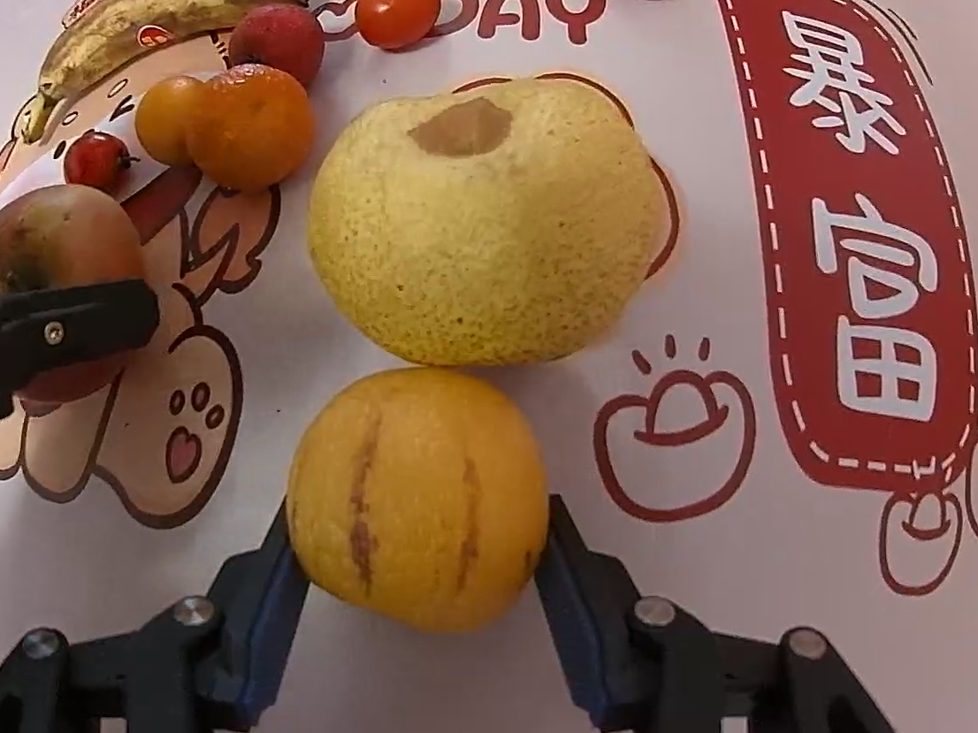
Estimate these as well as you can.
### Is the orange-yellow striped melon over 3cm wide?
Yep.

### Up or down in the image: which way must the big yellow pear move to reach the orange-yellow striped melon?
down

